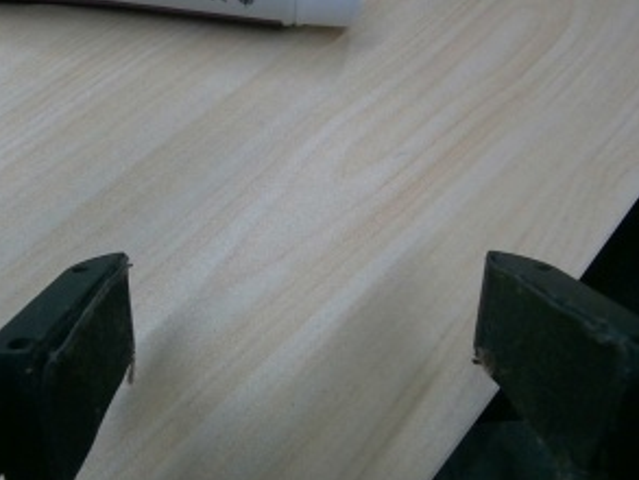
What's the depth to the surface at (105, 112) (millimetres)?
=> about 138 millimetres
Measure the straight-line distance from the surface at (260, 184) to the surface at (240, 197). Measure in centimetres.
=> about 0.7 centimetres
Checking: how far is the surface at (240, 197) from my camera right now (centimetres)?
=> about 13.1 centimetres
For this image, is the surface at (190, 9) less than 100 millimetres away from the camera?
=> no
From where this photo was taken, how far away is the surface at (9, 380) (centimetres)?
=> about 5.5 centimetres
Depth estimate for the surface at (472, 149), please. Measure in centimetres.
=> about 14.8 centimetres
